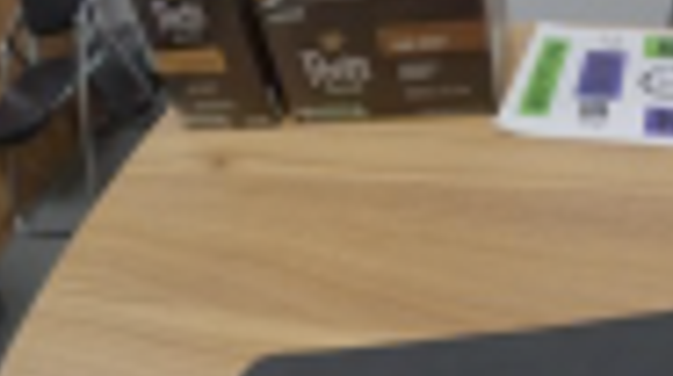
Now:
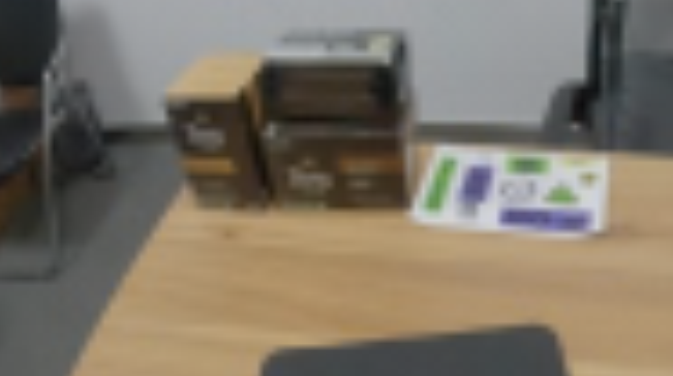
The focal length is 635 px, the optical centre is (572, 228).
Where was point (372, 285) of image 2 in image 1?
[435, 235]
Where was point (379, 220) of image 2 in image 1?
[451, 129]
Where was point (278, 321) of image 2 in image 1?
[279, 302]
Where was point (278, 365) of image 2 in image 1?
out of view
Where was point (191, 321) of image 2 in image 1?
[148, 301]
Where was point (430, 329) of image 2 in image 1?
[538, 313]
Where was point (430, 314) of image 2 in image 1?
[537, 286]
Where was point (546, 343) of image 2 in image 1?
out of view
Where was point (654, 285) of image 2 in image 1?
out of view
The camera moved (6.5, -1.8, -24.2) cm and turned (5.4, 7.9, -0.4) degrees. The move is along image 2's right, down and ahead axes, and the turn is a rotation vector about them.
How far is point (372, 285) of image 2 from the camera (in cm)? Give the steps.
In image 1: (435, 235)
Lens distortion: too large to triangulate
Depth ≈ 56.7 cm
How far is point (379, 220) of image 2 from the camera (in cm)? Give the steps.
In image 1: (451, 129)
Lens distortion: small
With the camera's turn undone = (451, 129) rotated by (-5.4, -7.9, 0.4) degrees = (359, 186)
Parallax in y = 186 − 220 = -34 px
Pixels from centre = 186 − 228 = -42 px
Depth = (focal length × move down − pixels from centre × move ahead) / parallax = (635 × (-1.8) − (-42) × (-24.2)) / (-34) = (-1143 − 1016.4) / (-34) = -2159.4 / (-34) = 63.5 cm
